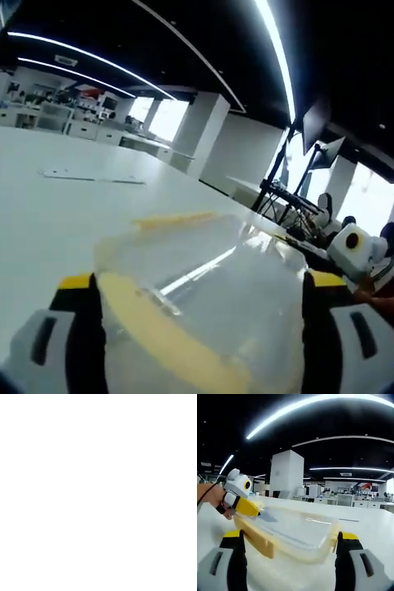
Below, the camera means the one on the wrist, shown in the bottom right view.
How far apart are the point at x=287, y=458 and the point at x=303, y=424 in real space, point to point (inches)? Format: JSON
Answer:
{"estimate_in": 59.7}
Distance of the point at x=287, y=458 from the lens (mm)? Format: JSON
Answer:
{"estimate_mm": 3158}
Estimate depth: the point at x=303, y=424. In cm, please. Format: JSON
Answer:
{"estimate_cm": 188.5}
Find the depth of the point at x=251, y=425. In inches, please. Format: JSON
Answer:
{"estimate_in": 67.4}
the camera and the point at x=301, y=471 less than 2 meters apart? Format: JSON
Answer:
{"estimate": false}
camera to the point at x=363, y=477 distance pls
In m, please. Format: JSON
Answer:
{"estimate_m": 4.751}
